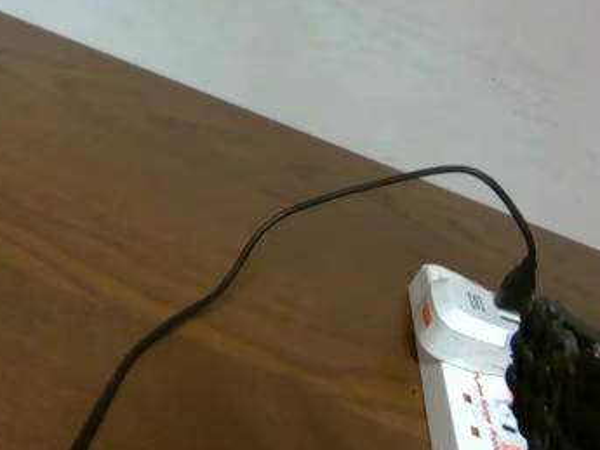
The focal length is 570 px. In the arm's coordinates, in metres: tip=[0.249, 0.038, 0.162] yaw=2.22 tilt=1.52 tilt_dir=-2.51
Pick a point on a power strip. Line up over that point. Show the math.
Power strip: at (461, 327)
Spot straight below the gripper: below the picture
Offset right in the picture ≈ 0.179 m
Offset up in the picture ≈ 0.177 m
Picture right, in the arm's axes = (cos(yaw), sin(yaw)) = (cos(2.22), sin(2.22)) = (-0.605, 0.797)
Picture up, in the arm's axes = (-sin(yaw), cos(yaw)) = (-0.797, -0.605)
Move = offset right · picture right + offset up · picture up = 0.179 · (-0.605, 0.797) + 0.177 · (-0.797, -0.605) = (-0.249, 0.036) m
Target = tip + move = (0.249, 0.038) + (-0.249, 0.036) = (0.000, 0.074) m
Distance to move = √((-0.249)² + 0.036²) = 0.252 m
Already lined up (within 0.02 m)? 0.252 ≥ 0.02, so no
